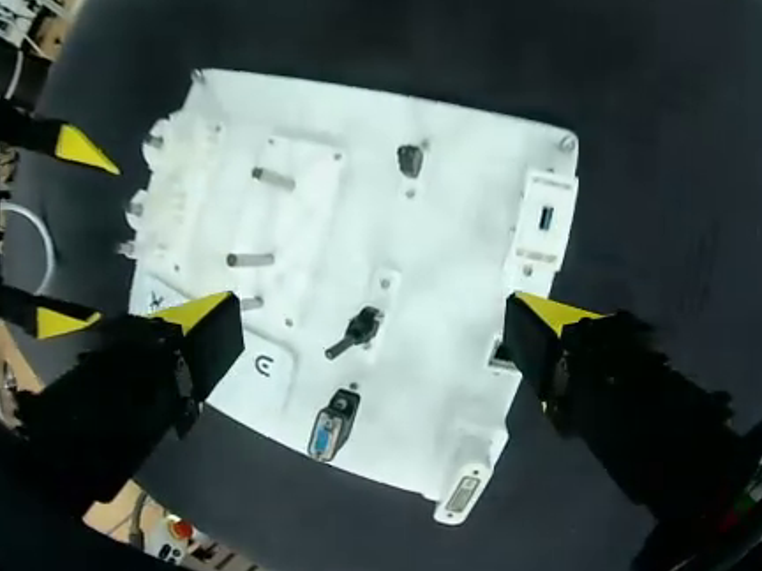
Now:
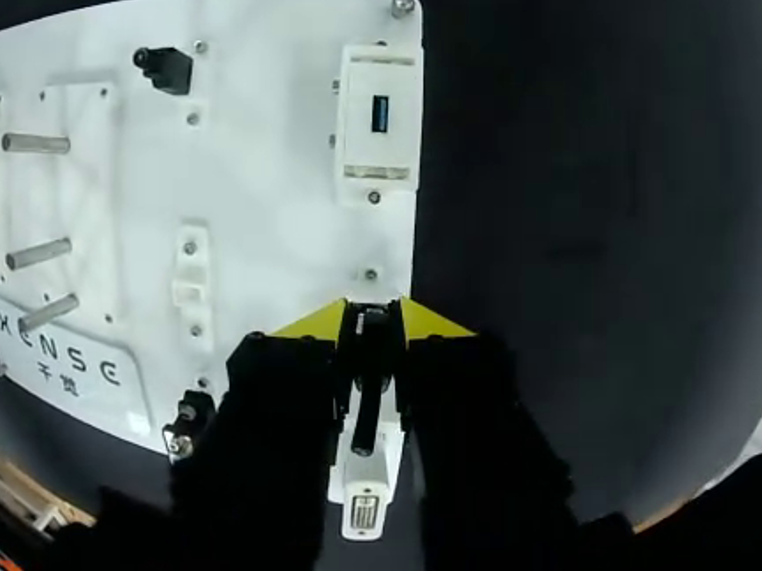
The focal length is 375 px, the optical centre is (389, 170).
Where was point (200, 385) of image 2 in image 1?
[351, 387]
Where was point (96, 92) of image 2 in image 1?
[328, 154]
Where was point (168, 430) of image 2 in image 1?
[324, 412]
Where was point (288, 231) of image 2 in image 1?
[463, 285]
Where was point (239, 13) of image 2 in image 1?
[452, 124]
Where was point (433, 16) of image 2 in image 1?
[583, 151]
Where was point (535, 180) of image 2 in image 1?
[633, 276]
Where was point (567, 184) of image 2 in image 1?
[654, 282]
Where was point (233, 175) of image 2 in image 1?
[432, 239]
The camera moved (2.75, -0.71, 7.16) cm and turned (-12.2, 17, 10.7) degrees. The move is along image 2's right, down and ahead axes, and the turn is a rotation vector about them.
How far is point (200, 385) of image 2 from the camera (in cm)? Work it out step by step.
Match in image 1: (351, 387)
Lens distortion: too large to triangulate
Estimated depth ≈ 14.3 cm
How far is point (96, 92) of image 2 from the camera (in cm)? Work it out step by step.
Match in image 1: (328, 154)
Lens distortion: too large to triangulate
Estimated depth ≈ 13.4 cm
